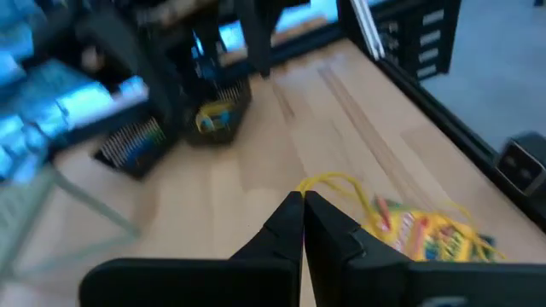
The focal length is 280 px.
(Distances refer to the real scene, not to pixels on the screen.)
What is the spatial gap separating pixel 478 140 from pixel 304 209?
1.144 ft

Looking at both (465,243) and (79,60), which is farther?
(465,243)

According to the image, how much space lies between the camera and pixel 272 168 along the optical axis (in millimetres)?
415

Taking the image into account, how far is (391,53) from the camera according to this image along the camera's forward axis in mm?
642

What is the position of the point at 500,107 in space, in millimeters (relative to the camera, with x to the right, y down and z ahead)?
(1096, -236, 1332)

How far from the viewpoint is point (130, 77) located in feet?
0.703

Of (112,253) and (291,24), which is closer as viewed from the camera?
(112,253)

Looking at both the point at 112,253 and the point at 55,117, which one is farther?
the point at 55,117

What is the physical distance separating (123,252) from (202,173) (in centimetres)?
16.1

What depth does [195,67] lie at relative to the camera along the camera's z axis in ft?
1.934

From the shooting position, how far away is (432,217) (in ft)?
0.941

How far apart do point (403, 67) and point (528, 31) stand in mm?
1621

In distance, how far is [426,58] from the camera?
639mm

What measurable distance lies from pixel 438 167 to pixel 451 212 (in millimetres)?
62

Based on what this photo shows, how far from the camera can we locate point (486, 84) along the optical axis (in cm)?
145.0

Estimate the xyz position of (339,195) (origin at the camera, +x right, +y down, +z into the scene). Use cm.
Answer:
(8.2, 5.0, 35.0)

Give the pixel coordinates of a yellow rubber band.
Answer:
(341, 182)

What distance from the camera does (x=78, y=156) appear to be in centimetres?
61.7
